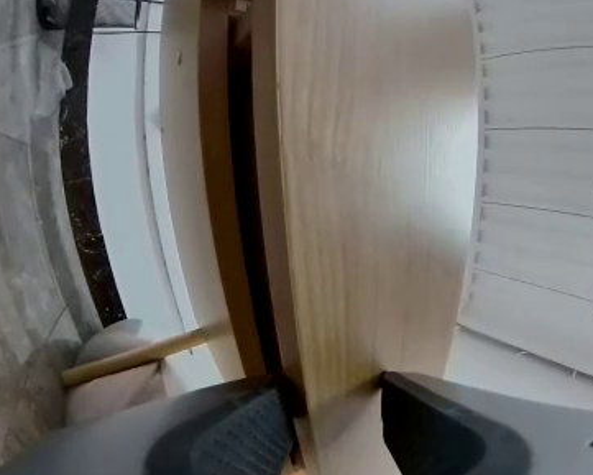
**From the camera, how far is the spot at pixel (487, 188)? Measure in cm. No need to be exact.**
199cm.

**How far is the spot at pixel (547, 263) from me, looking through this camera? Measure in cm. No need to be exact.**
155cm.

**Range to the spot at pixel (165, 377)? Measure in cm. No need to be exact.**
42cm.

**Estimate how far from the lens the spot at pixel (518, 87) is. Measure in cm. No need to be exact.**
151cm.

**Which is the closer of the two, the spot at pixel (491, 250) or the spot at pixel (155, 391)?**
The spot at pixel (155, 391).

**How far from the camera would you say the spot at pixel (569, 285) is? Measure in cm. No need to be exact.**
139cm.

